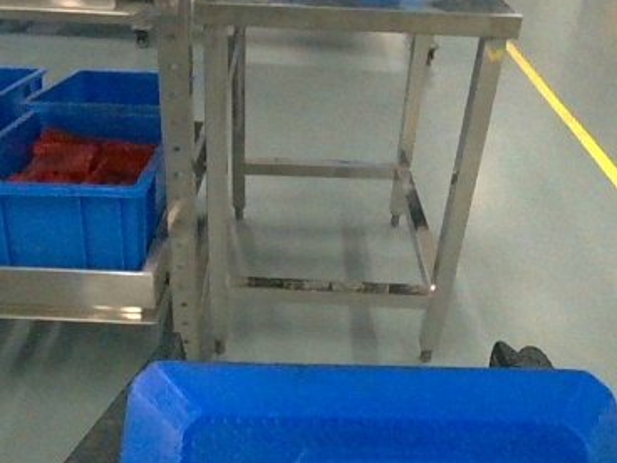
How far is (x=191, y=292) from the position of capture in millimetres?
1367

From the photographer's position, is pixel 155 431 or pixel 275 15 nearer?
pixel 155 431

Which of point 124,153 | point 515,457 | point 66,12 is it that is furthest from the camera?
point 124,153

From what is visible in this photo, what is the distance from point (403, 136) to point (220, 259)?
30.43 inches

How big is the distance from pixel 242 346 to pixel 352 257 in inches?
19.11

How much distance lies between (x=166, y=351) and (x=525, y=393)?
1.498 metres

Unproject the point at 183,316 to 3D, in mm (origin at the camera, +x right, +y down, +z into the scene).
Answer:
(-259, 175, 1399)

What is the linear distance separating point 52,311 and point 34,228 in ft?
0.508

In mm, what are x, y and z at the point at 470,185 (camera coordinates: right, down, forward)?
(311, -90, 1325)

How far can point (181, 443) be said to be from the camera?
0.204ft

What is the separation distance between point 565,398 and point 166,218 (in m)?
1.329

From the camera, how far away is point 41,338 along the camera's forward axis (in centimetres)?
157.3

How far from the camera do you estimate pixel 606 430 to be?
0.222 feet

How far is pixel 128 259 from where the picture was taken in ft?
3.919

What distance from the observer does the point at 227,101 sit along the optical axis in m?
1.230

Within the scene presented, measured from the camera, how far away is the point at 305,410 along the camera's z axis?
0.212 ft

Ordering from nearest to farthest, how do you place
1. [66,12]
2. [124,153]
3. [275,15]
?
[66,12], [275,15], [124,153]

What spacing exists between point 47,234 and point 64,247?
0.037m

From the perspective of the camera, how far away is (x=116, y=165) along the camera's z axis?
1449 millimetres

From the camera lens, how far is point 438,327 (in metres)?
1.536

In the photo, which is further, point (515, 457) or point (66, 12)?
point (66, 12)

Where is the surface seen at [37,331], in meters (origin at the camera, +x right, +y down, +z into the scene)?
(-0.642, 0.237, 1.589)
